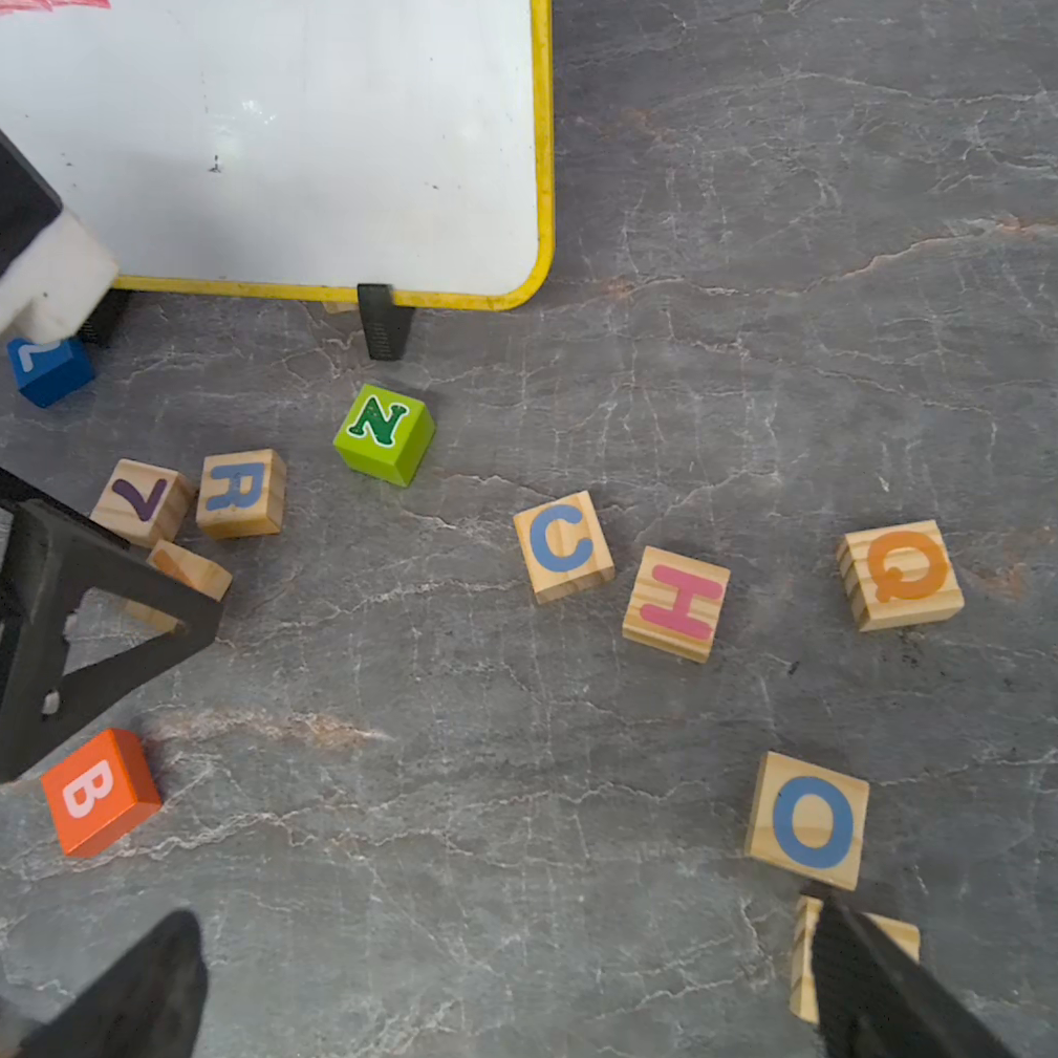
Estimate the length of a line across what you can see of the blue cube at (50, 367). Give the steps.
True span ≈ 3.4 cm
Opposite edges: (13, 376), (89, 359)
Span in pixels = √((89 - 13)² + (376 - 359)²) = 78 px
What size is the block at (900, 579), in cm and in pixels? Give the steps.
True span ≈ 3.1 cm
Opposite edges: (891, 527), (908, 625)
Span in pixels = √((908 - 891)² + (625 - 527)²) = 99 px
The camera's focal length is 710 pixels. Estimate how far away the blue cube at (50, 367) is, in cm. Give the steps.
Depth = focal length · true span / span in pixels = 710 · 3.4 / 78 = 30.9 cm
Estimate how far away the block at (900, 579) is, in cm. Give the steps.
Depth = focal length · true span / span in pixels = 710 · 3.1 / 99 = 22.2 cm
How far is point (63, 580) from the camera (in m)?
0.186
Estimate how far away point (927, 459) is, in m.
0.263
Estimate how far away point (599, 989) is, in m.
0.215
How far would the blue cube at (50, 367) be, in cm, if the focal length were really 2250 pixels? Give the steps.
Depth = focal length · true span / span in pixels = 2250 · 3.4 / 78 = 98.1 cm
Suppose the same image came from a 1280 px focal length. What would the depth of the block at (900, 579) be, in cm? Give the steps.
Depth = focal length · true span / span in pixels = 1280 · 3.1 / 99 = 40.1 cm
